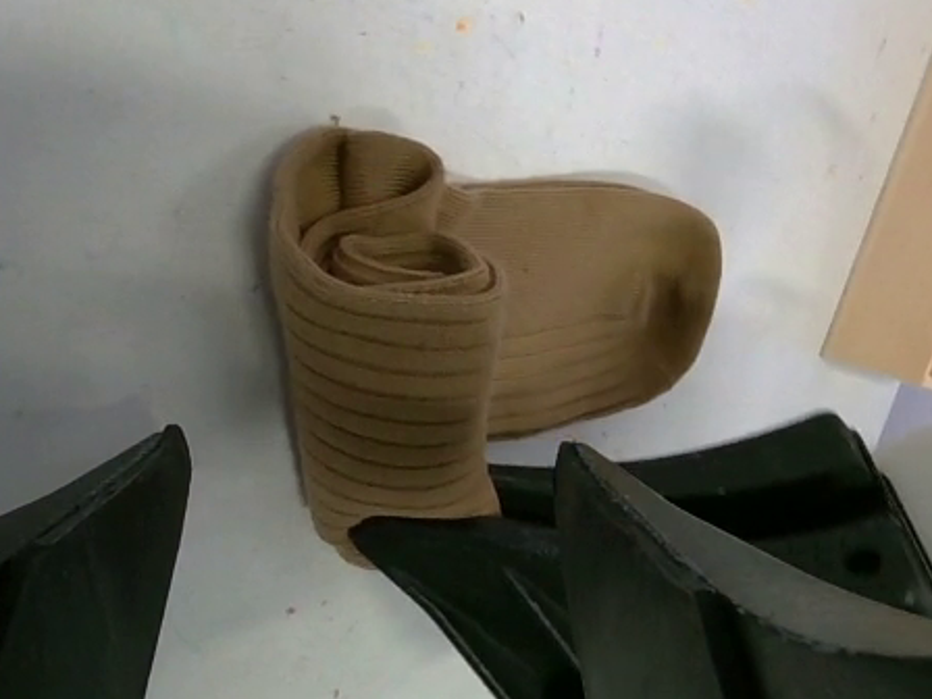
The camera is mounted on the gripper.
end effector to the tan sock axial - 27 mm.
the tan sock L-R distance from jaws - Right: 17 mm.
